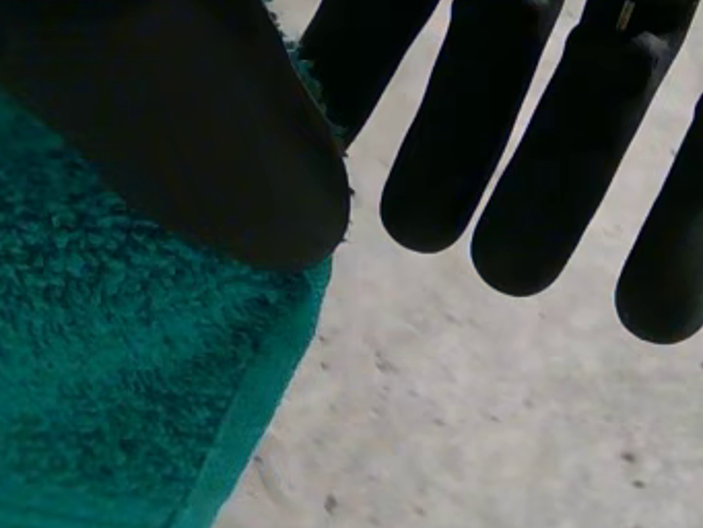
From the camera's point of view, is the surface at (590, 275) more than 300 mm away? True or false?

true

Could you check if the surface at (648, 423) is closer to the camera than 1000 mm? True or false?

true

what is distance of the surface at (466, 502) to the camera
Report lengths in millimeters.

606 mm

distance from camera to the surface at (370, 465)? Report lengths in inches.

23.4 in

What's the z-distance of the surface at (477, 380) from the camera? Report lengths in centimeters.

64.3 cm

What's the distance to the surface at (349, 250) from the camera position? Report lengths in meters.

0.645 m

